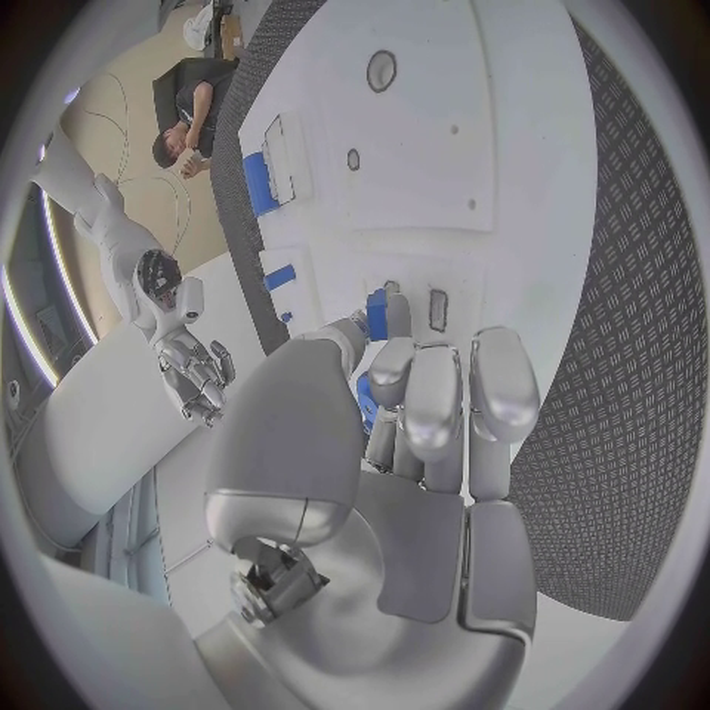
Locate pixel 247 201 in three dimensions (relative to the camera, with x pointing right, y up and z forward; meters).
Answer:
(-0.199, 0.223, 0.285)

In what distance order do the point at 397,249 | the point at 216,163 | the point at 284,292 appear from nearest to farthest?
1. the point at 397,249
2. the point at 284,292
3. the point at 216,163

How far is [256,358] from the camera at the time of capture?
4.920 feet

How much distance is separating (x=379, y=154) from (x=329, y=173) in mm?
57

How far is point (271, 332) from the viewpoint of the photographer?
1.514 feet

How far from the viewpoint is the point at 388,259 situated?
132 mm

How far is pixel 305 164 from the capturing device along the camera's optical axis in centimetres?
14.3

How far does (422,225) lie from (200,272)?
4.837 feet

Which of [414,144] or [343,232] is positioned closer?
[414,144]

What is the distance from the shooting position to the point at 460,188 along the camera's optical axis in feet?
0.253

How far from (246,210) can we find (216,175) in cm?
22.9

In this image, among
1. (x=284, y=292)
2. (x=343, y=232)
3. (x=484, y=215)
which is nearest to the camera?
(x=484, y=215)

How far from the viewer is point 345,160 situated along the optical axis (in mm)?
113

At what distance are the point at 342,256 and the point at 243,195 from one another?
0.953 ft

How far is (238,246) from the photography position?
0.409m

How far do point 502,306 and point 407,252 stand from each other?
6.4cm

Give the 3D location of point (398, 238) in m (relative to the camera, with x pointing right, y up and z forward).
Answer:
(0.026, 0.062, 0.120)

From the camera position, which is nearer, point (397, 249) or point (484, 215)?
point (484, 215)

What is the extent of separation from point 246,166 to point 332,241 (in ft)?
0.453

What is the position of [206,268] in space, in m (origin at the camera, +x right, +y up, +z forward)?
(-1.016, 0.475, 1.057)

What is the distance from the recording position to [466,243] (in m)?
0.092

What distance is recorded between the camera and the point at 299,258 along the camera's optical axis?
204mm
